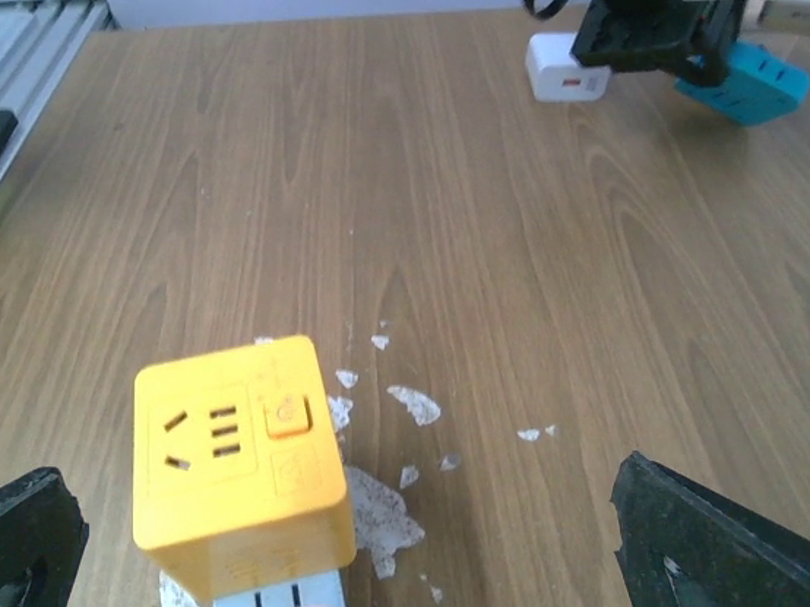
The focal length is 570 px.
<question>Suppose the image were accidentally flipped horizontally. Would the yellow cube seen at [243, 508] then show up to the right or left of the plug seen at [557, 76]?</question>
<answer>right</answer>
<question>To drag the yellow cube seen at [243, 508] away from the centre of the photo, which way should it be pulled, right or left?</question>
<answer>left</answer>
<question>By the rule that equal-sized things look smaller with distance, which of two equal-sized objects at these positions would seem smallest, the yellow cube seen at [243, 508] or the plug?</question>
<answer>the plug</answer>
<question>With depth measured from the camera, does `depth(the yellow cube seen at [243, 508]) > depth(the plug)` hold?</question>
<answer>no</answer>
